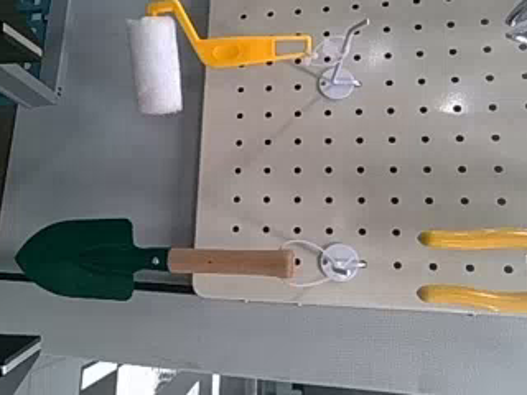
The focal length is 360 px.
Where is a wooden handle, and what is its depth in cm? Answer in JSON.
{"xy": [272, 264], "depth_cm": 23.7}
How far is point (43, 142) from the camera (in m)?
0.440
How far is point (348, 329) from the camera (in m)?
0.338
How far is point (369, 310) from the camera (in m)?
0.338
